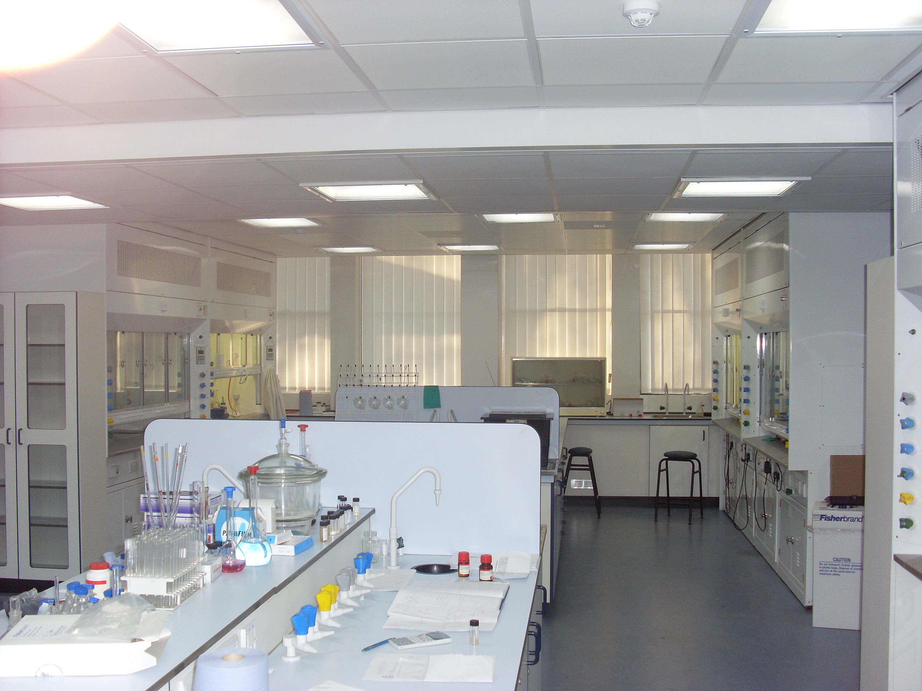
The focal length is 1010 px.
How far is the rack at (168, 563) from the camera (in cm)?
237.0
